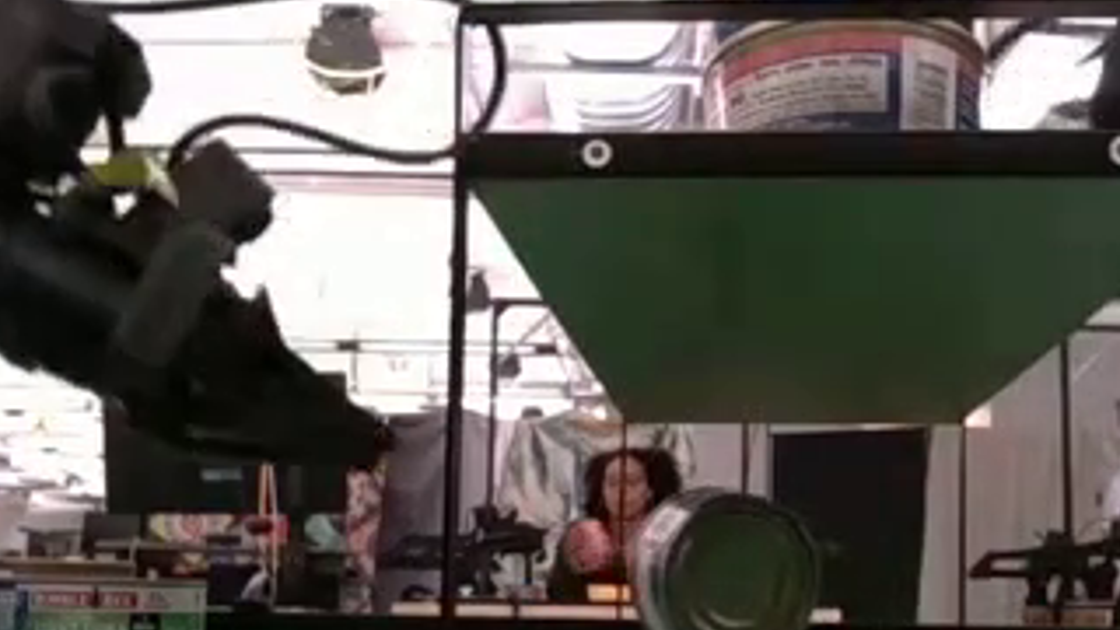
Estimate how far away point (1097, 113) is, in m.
0.507
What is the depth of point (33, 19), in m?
0.423
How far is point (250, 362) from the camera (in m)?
0.431
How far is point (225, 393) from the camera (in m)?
0.421
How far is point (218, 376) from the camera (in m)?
0.406
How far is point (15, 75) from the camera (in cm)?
42.0
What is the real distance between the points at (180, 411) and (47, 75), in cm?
13.6
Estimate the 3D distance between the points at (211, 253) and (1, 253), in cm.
9.9
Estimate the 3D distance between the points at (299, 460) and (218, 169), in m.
0.120
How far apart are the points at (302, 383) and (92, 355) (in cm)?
7.5
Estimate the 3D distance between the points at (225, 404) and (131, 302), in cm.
6.3
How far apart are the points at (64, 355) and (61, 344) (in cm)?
0.4
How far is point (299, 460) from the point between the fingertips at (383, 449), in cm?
3.8
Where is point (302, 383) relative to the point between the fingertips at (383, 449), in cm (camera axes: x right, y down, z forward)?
-2.2, -2.4, -3.9
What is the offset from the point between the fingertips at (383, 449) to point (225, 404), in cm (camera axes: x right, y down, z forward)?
-4.4, -1.5, -5.7
